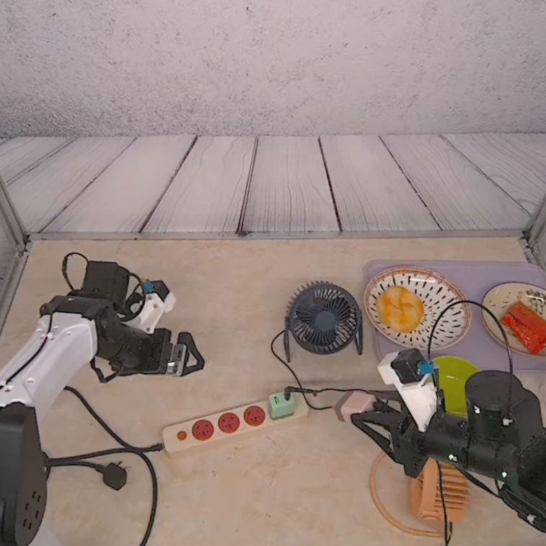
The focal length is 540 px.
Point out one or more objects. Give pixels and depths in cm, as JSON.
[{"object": "dark grey desk fan", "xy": [329, 303], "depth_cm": 97.0}, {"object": "knotted bread roll", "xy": [400, 309], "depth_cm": 104.9}, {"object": "lilac plastic tray", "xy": [478, 278], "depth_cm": 112.0}, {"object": "red snack packet", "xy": [520, 322], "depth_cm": 104.5}]
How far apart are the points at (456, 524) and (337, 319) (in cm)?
36.6
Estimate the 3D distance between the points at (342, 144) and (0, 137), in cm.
68.0
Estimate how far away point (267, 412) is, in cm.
91.4
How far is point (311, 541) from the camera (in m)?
0.821
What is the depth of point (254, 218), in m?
1.238
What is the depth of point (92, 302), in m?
0.676
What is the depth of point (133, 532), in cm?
83.0
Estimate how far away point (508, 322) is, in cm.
104.5
